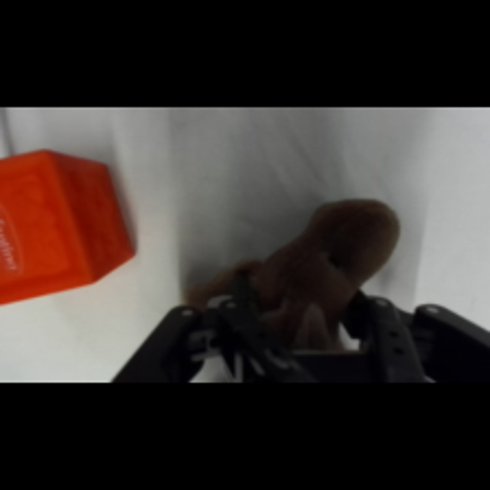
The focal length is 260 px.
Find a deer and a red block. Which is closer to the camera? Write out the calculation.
Deer: pixel (329, 257), depth ≈ 12.2 cm
Red block: pixel (55, 224), depth ≈ 10.0 cm
Depths: 10.0 < 12.2
Answer: red block
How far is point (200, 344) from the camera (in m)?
0.103
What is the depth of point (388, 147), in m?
0.150
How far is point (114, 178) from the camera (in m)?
0.146
